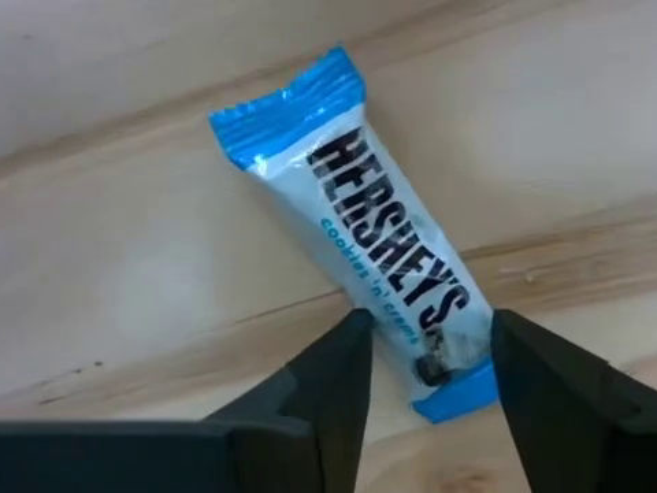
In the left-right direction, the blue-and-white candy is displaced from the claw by 0.5 inches left.
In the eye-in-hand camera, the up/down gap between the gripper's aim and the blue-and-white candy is 1.0 inches up.
